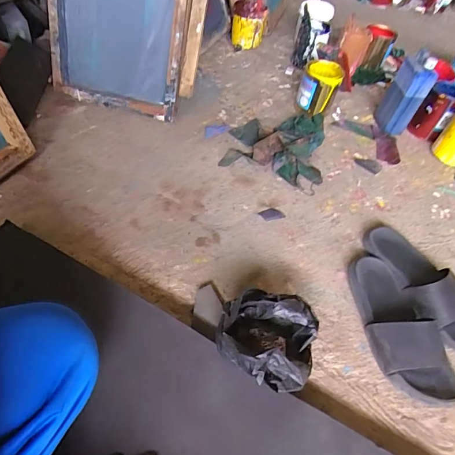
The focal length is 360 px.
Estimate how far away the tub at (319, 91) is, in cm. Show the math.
Endpoints: (331, 61), (305, 112)
True size ≈ 16.8 cm
Apparent size = √((331 − 305)² + (112 − 61)²) = 57 px
Distance = focal length × true size ÷ apparent size = 360 × 16.8 ÷ 57 = 106.1 cm
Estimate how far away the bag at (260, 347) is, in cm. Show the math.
Endpoints: (275, 293), (275, 391)
True size ≈ 15.7 cm
Apparent size = 391 − 293 = 98 px
Distance = focal length × true size ÷ apparent size = 360 × 15.7 ÷ 98 = 57.7 cm
